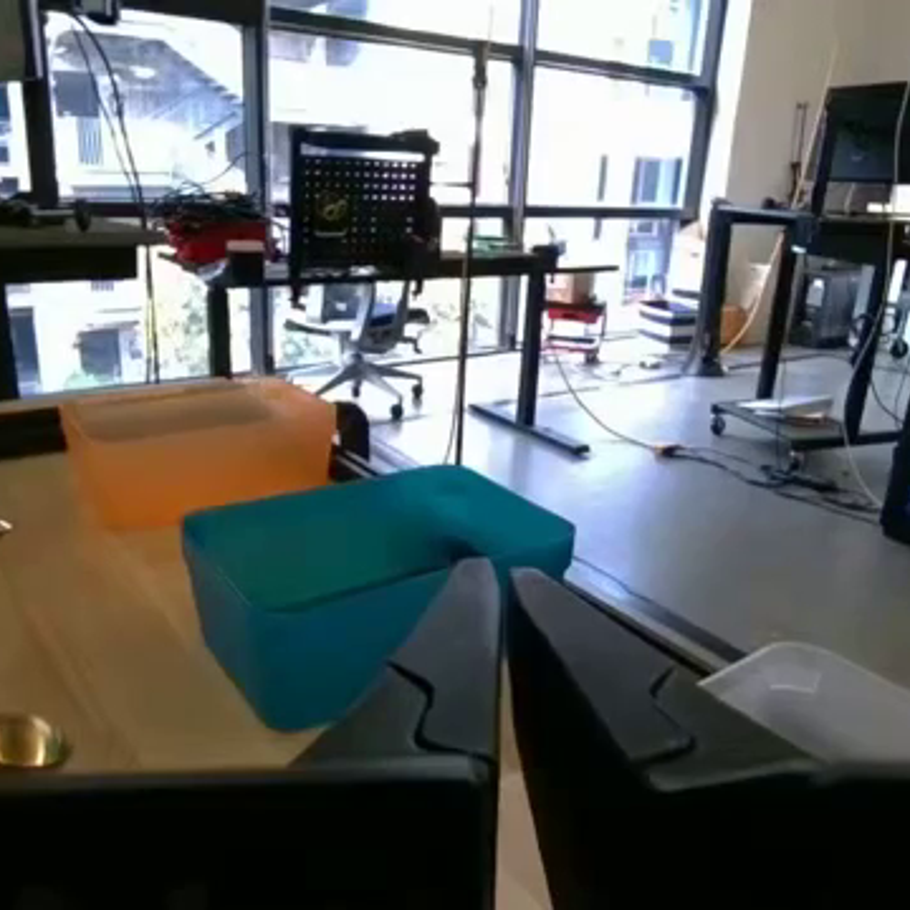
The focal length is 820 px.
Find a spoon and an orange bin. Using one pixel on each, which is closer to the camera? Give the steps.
Spoon: pixel (13, 741), depth ≈ 34.6 cm
Orange bin: pixel (183, 451), depth ≈ 57.3 cm
Depths: 34.6 < 57.3
Closer to the camera: spoon
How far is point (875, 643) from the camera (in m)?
2.080
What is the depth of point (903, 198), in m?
3.219
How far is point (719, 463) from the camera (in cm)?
329.4
